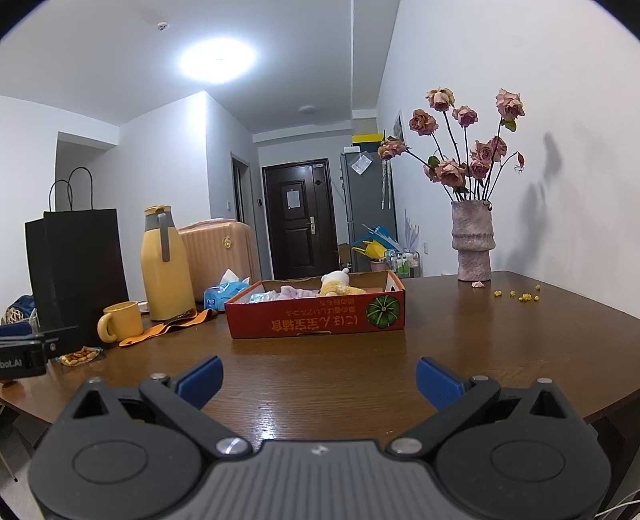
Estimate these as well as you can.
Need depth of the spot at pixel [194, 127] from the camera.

Roughly 9.1 feet from the viewpoint.

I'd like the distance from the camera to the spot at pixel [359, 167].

Roughly 10.6 feet.

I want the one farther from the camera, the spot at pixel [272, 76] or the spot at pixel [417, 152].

The spot at pixel [272, 76] is deeper.

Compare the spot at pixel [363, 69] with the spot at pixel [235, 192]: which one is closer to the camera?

That would be the spot at pixel [363, 69].

